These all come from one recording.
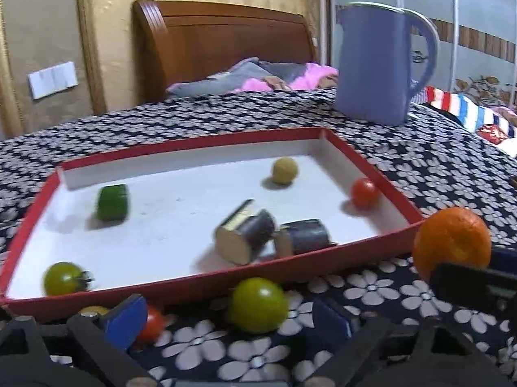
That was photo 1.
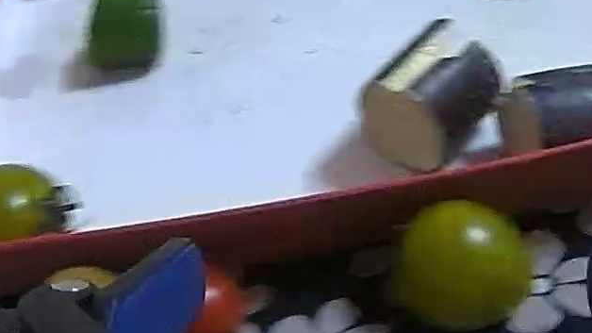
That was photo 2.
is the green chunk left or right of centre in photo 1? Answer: left
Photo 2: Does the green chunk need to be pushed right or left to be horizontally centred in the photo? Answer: right
